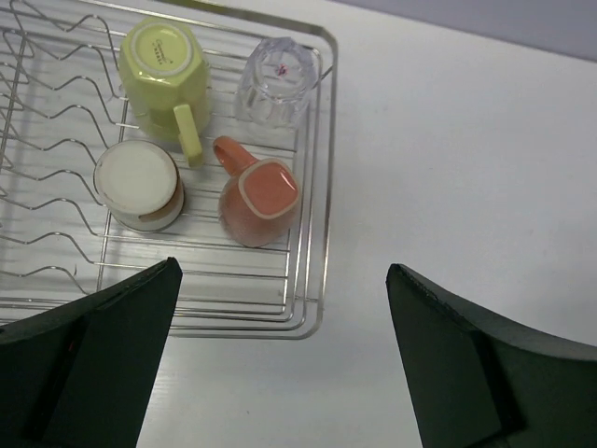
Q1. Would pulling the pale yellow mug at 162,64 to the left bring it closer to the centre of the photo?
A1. no

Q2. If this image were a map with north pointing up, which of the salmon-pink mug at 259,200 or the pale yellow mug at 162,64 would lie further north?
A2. the pale yellow mug

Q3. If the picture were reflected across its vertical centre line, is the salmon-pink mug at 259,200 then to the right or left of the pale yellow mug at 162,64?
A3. left

